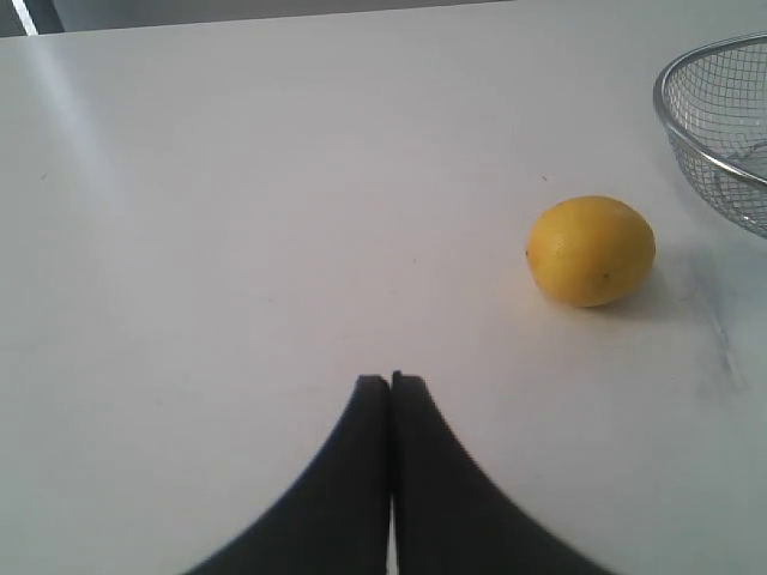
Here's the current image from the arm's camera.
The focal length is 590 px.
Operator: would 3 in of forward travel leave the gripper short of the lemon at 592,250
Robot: Yes
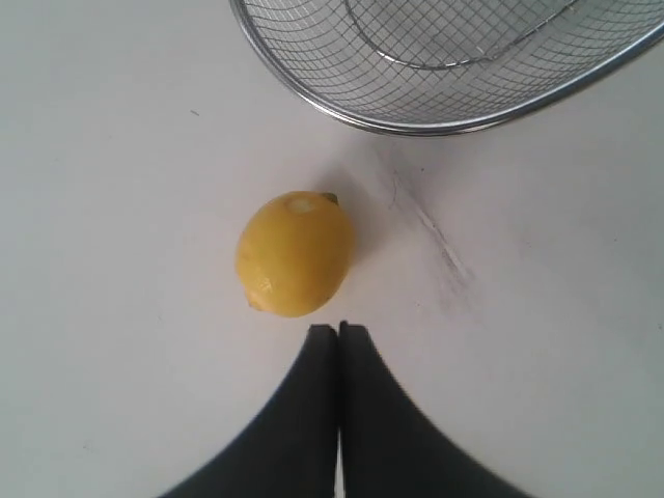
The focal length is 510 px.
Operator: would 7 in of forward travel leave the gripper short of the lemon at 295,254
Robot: No
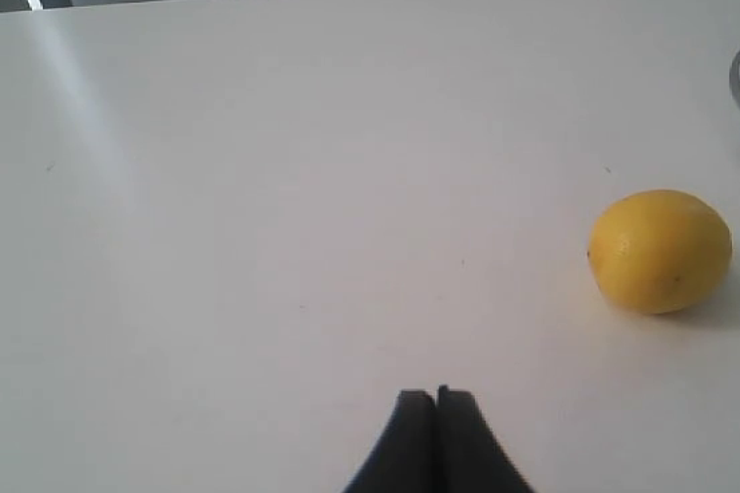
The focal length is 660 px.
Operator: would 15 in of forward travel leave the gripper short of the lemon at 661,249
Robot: No
